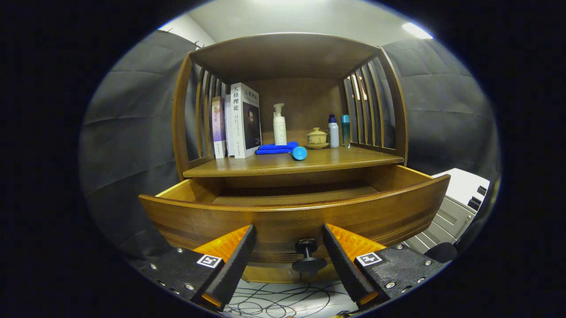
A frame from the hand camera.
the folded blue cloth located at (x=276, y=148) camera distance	45 centimetres
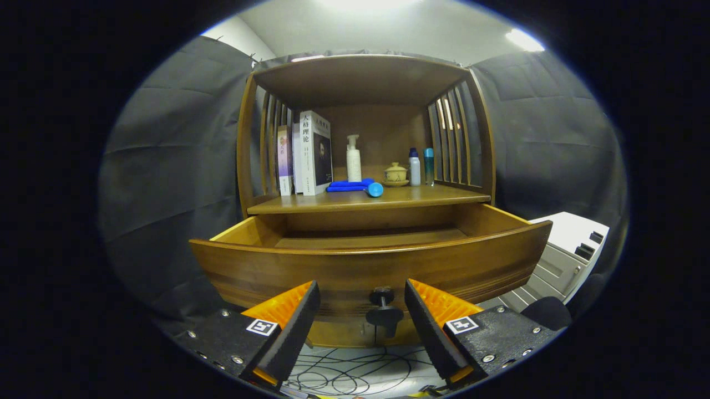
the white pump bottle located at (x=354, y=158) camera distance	53 centimetres
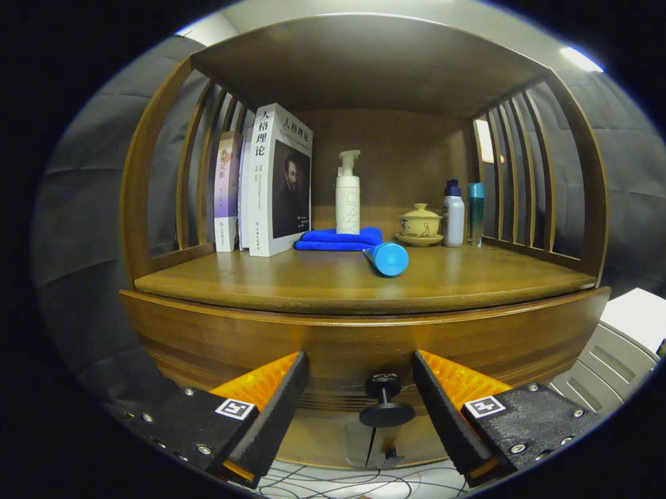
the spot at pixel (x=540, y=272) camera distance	17 centimetres
